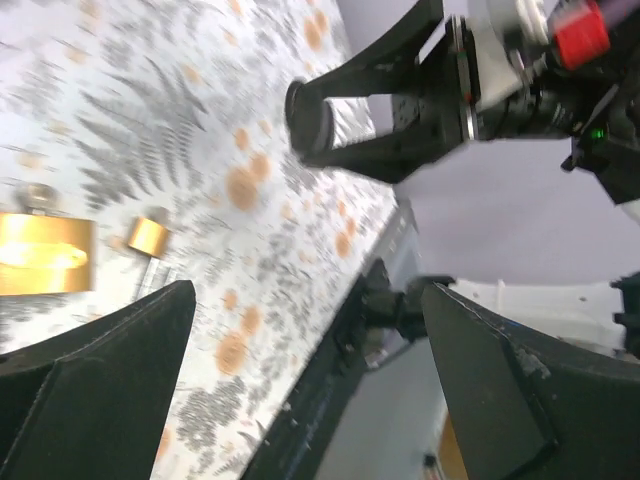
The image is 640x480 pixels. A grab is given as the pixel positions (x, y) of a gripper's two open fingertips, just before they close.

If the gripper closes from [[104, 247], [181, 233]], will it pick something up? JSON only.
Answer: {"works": true}

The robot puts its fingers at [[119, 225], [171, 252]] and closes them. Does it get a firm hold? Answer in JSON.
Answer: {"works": true}

